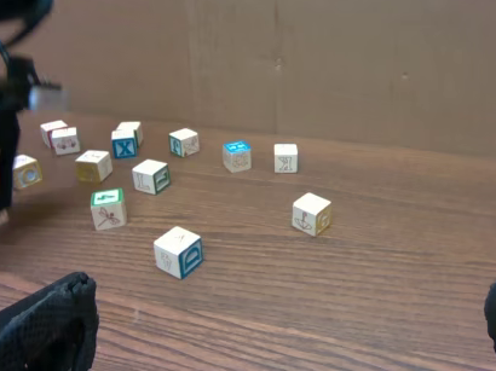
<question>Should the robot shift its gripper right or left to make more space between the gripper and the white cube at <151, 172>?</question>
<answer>right</answer>
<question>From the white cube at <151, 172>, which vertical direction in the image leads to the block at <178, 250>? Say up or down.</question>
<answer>down</answer>
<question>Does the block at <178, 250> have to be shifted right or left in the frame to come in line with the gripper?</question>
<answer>right</answer>
